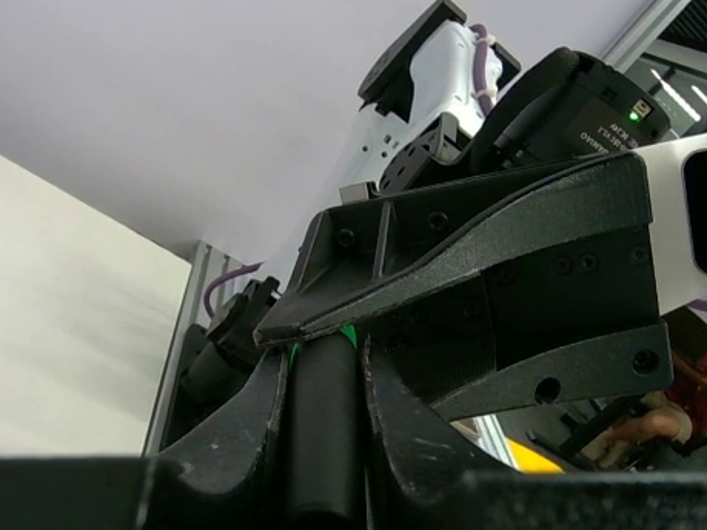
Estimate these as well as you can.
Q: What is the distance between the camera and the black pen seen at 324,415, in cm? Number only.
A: 10
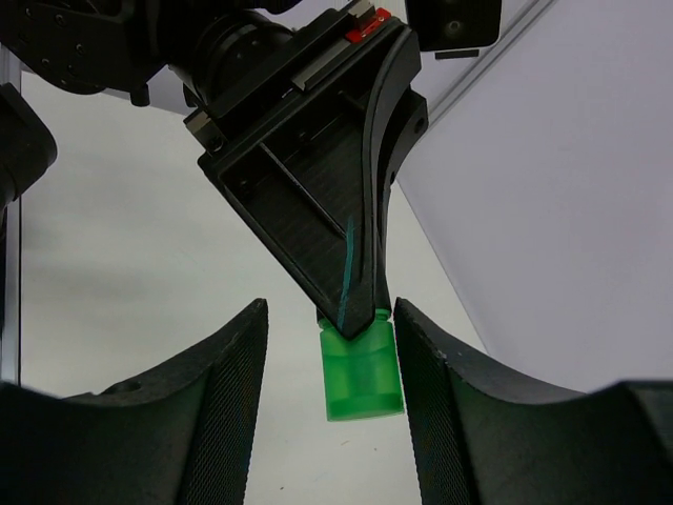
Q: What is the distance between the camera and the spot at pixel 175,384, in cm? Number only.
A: 8
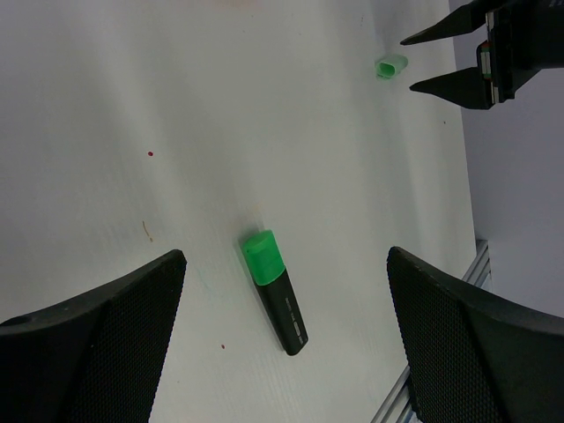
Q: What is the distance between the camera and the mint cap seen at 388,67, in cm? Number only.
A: 39
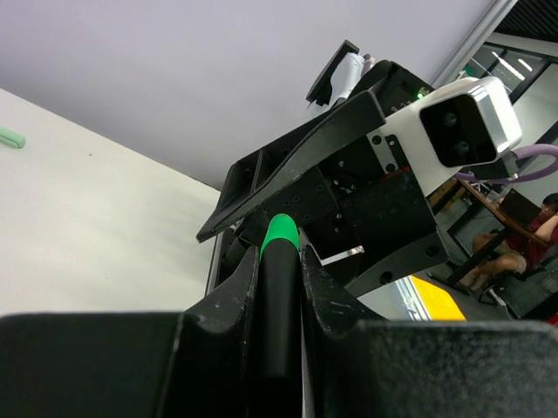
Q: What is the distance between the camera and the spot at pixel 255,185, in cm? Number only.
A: 19
